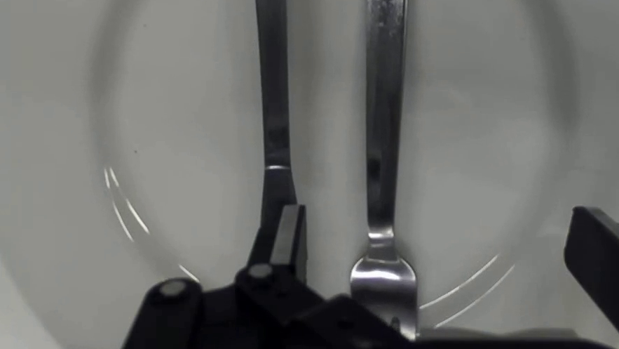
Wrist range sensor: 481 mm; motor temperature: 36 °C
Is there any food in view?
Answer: No, there is no food in view.
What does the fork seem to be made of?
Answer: It seems to be made of shiny metal.
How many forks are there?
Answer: There is one fork.
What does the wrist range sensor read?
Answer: The wrist range sensor reads 481 mm.
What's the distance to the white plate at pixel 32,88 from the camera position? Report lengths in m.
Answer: 0.18 m
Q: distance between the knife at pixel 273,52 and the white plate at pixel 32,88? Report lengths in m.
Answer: 0.09 m
